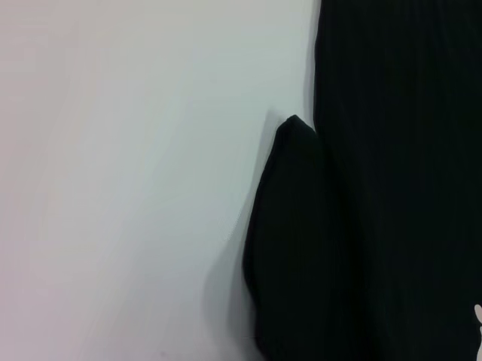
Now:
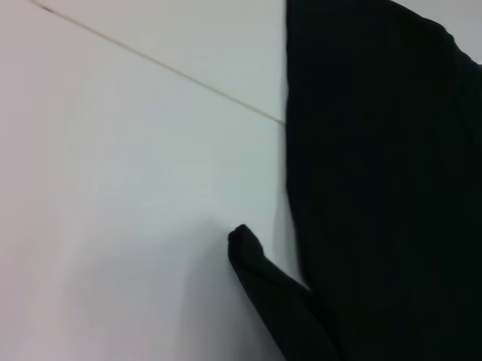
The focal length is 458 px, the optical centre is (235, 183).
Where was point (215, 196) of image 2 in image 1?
[244, 30]
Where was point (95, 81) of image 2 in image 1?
out of view
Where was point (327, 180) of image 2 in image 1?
[363, 55]
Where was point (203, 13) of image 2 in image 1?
out of view
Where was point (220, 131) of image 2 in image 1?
out of view
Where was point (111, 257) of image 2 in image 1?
[119, 51]
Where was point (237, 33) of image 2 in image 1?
out of view
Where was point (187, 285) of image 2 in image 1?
[202, 111]
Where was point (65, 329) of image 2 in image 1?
[56, 110]
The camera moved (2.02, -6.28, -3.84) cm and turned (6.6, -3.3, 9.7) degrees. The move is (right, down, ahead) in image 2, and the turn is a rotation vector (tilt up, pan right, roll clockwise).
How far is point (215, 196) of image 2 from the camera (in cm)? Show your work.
Match in image 1: (244, 30)
Lens distortion: small
Corrected for the turn = (244, 30) rotated by (-6.6, 3.3, -9.7) degrees = (249, 85)
Parallax in y = 85 - 196 = -111 px
Pixels from centre = 85 - 183 = -98 px
Depth = (focal length * move down - pixels from centre * move ahead) / parallax = (458 * (-6.28) - (-98) * (-3.84)) / (-111) = (-2876.24 - 376.32) / (-111) = -3252.56 / (-111) = 29.3 cm
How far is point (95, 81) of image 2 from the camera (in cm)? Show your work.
Match in image 1: out of view, so can't triangulate
Depth: about 28.6 cm
